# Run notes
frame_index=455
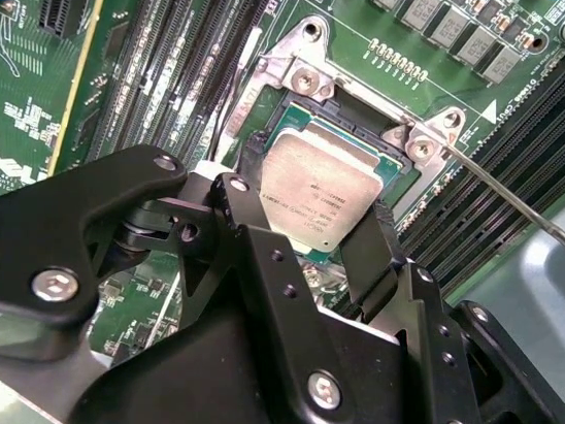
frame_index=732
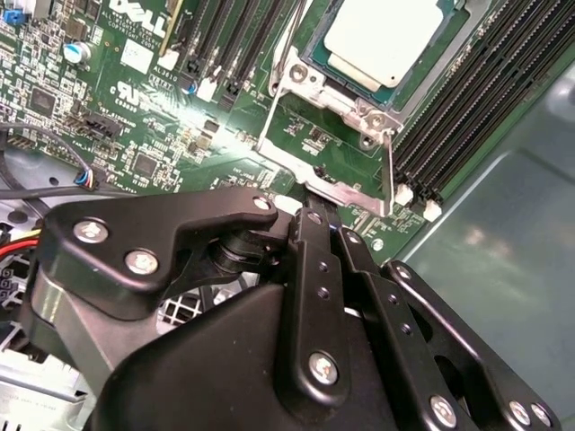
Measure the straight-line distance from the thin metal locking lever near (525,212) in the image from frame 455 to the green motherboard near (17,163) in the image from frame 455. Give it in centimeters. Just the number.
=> 17.0
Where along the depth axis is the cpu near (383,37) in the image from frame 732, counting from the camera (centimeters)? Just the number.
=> 16.0
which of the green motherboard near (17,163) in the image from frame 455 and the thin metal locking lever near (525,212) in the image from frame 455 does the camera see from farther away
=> green motherboard
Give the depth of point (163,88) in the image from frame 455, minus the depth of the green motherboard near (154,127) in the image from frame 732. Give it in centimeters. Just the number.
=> -5.7
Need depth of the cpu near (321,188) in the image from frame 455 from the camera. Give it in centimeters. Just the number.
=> 14.4
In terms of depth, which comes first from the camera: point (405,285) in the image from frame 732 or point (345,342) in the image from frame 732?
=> point (345,342) in the image from frame 732
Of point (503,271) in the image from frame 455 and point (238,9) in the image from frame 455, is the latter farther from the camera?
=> no
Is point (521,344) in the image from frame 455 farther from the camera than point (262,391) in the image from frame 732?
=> yes
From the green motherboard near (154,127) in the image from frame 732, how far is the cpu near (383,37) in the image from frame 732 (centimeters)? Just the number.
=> 12.3
